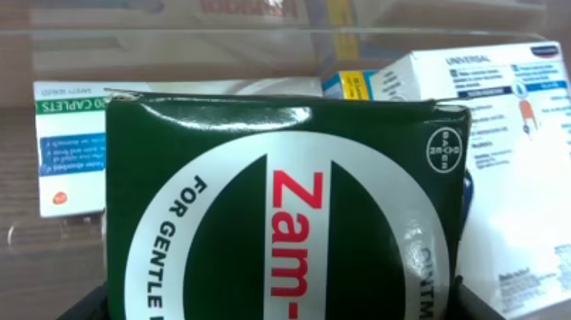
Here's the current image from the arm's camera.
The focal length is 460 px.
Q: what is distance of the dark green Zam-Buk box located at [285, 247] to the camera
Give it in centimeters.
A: About 7.3 centimeters.
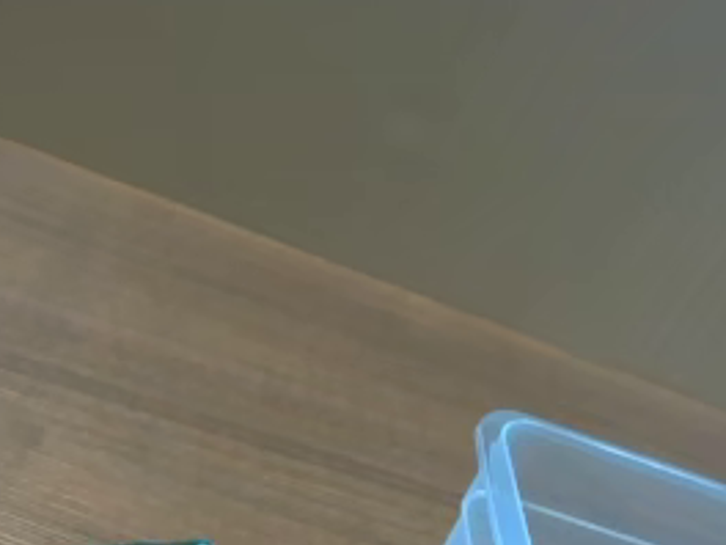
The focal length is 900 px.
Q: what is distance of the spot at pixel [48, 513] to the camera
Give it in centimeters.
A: About 32.1 centimeters.
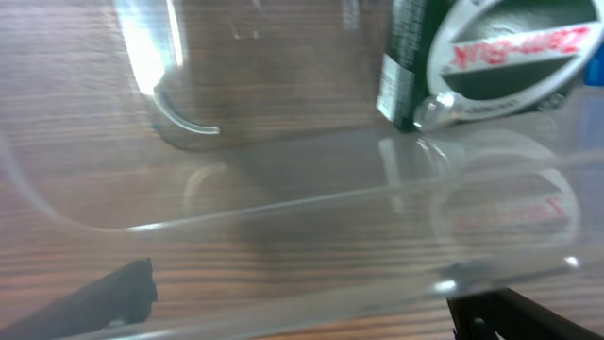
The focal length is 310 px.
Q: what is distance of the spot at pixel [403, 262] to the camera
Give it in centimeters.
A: About 16.5 centimeters.
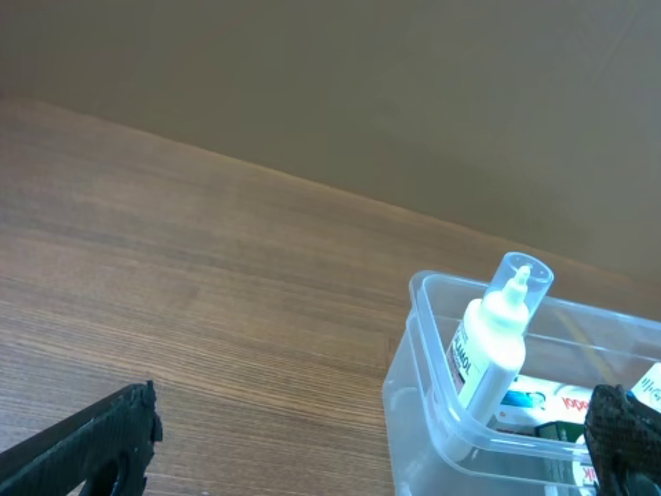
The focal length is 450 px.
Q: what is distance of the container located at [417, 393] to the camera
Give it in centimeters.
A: About 24.7 centimeters.
